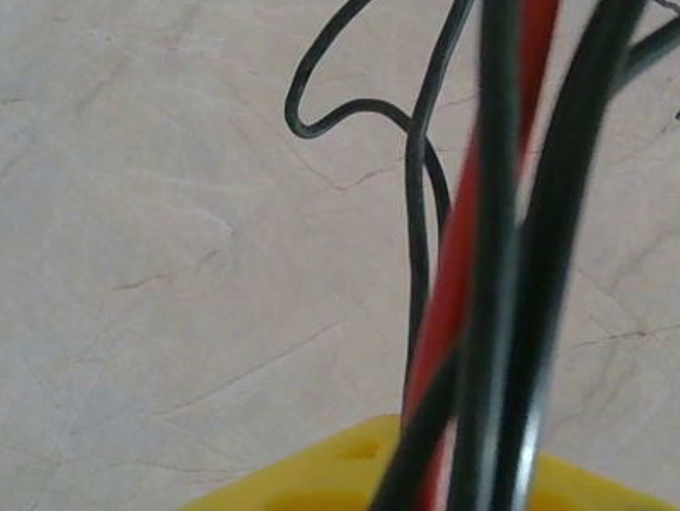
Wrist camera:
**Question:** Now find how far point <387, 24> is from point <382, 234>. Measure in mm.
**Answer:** About 81 millimeters

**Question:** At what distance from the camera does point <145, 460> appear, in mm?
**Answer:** About 284 millimeters

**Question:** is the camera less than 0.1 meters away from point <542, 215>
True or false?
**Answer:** True

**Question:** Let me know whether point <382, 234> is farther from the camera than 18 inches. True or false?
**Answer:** False

